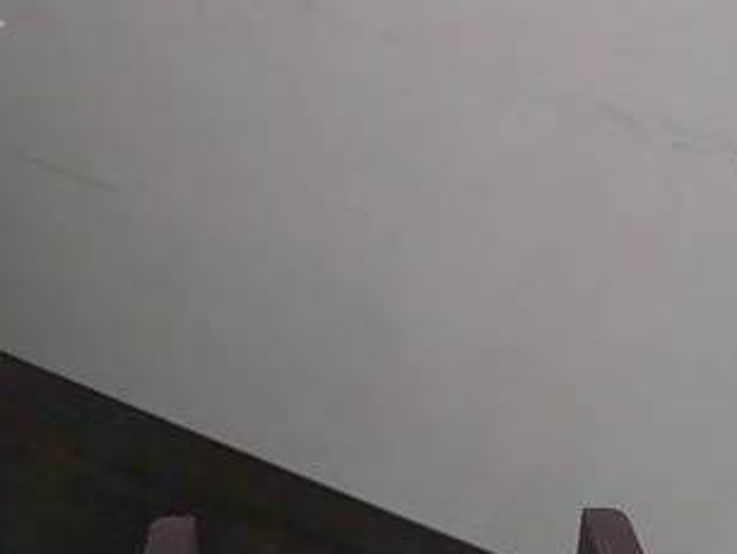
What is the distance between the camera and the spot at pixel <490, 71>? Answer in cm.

61.7

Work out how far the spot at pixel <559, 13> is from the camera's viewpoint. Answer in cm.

59.7

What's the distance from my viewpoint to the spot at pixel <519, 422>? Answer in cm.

71.9

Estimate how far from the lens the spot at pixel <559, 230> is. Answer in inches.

25.8

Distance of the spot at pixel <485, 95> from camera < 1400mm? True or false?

True

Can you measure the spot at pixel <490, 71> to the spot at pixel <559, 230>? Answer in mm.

120

